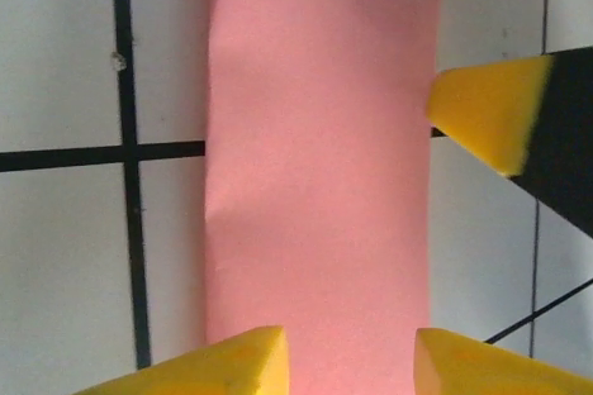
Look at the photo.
### Estimate the distance from the fingertips to the paper at [319, 115].
7.9 cm

